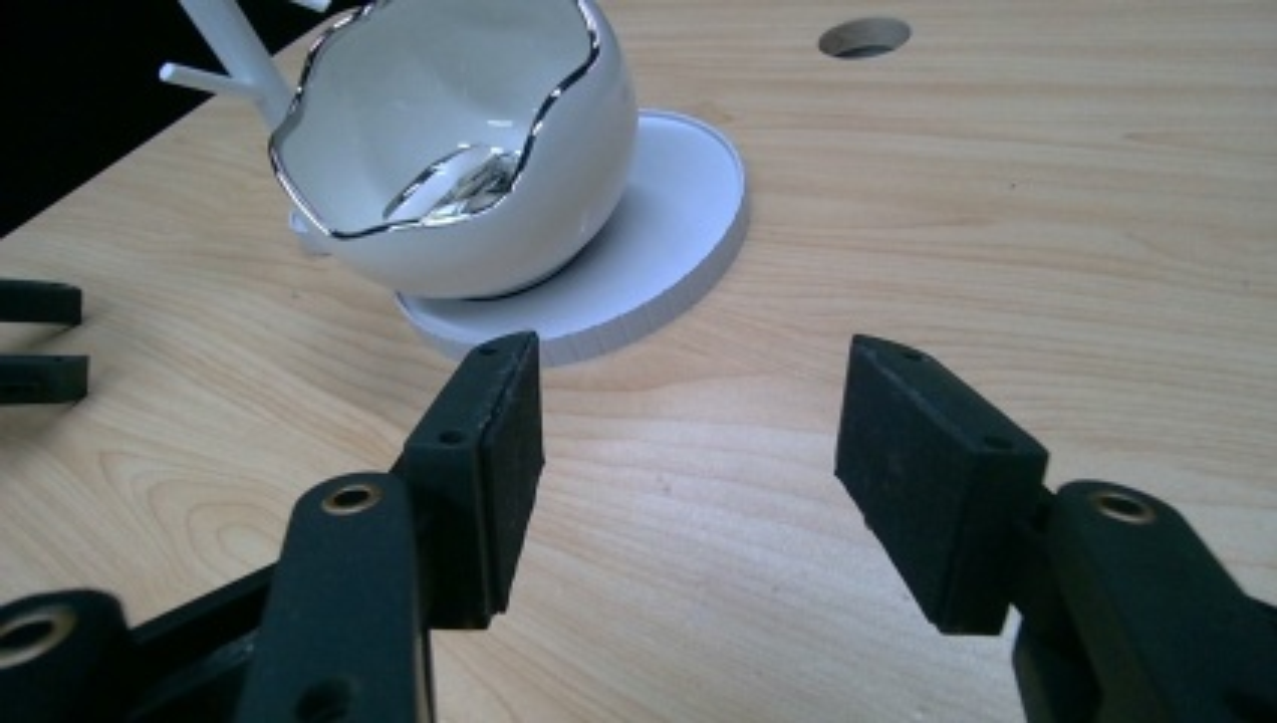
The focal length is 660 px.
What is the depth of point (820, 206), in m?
0.28
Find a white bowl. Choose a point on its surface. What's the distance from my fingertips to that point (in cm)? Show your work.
Where the fingertips would meet: pixel (689, 399), depth ≈ 11.2 cm
White bowl: pixel (453, 134), depth ≈ 29.9 cm
Ahead = object depth − fingertip depth = 29.9 − 11.2 = 18.7 cm
Right of the fingertips ≈ -9.3 cm
Down from the fingertips ≈ -11.1 cm
Straight-line distance = √(ahead² + right² + down²) = √(18.7² + (-9.3)² + (-11.1)²) = 23.7 cm
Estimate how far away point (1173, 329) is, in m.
0.20
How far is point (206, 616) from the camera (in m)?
0.06
